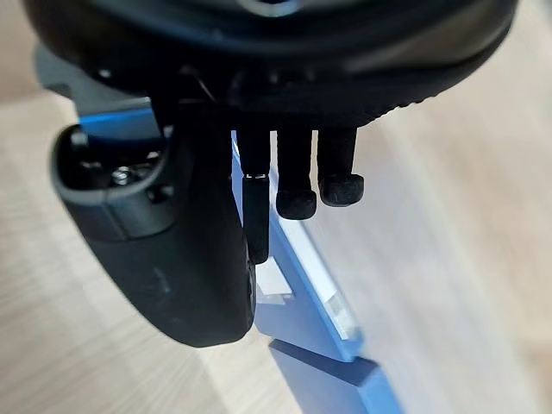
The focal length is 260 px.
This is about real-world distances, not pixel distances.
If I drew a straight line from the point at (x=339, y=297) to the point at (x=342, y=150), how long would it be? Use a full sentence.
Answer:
A string stretched from the point at (x=339, y=297) to the point at (x=342, y=150) would measure 17.1 cm.
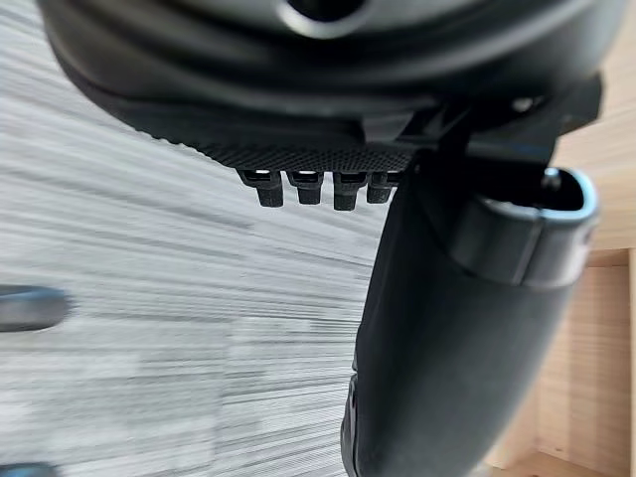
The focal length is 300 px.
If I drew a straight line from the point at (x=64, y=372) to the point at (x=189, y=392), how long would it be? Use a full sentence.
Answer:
A string stretched from the point at (x=64, y=372) to the point at (x=189, y=392) would measure 20.4 cm.
